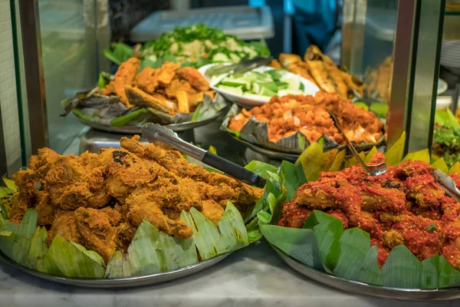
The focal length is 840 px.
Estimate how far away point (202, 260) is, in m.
1.313
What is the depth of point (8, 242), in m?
1.321
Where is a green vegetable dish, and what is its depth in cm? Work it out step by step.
Position in the image: (192, 48)
Edge pixels: (106, 50), (267, 47)
Size in the image = √((267 - 106)² + (50 - 47)²) = 161 px
Physical size ≈ 45.8 cm
Depth = focal length × physical size / size in the image = 840 × 45.8 / 161 = 239.0 cm
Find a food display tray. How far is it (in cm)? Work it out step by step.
Position in the image: (138, 128)
Edge pixels: (81, 122), (221, 113)
Size in the image = √((221 - 81)² + (122 - 113)²) = 140 px
Physical size ≈ 29.2 cm
Depth = focal length × physical size / size in the image = 840 × 29.2 / 140 = 175.2 cm
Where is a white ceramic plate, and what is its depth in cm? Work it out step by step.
Position in the image: (256, 100)
Edge pixels: (211, 87), (319, 89)
Size in the image = √((319 - 211)² + (89 - 87)²) = 108 px
Physical size ≈ 24.4 cm
Depth = focal length × physical size / size in the image = 840 × 24.4 / 108 = 189.8 cm
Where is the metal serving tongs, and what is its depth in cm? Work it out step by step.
Position in the image: (200, 154)
Edge pixels: (143, 127), (264, 185)
Size in the image = √((264 - 143)² + (185 - 127)²) = 134 px
Physical size ≈ 23.3 cm
Depth = focal length × physical size / size in the image = 840 × 23.3 / 134 = 146.1 cm
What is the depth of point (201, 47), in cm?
238.3
